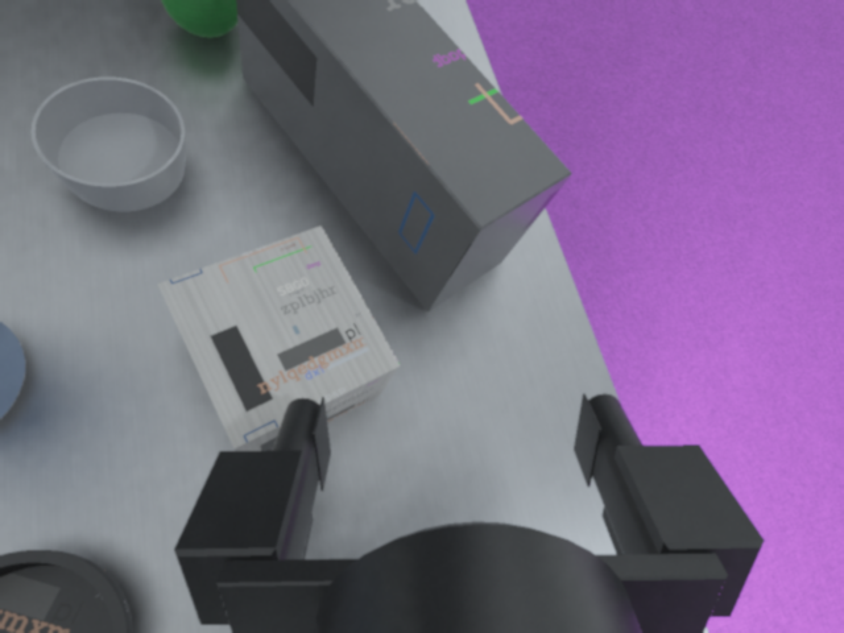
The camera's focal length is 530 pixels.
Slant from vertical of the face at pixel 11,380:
0 degrees
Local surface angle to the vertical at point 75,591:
90 degrees
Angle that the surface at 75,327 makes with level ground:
0 degrees
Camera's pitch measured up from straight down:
27 degrees
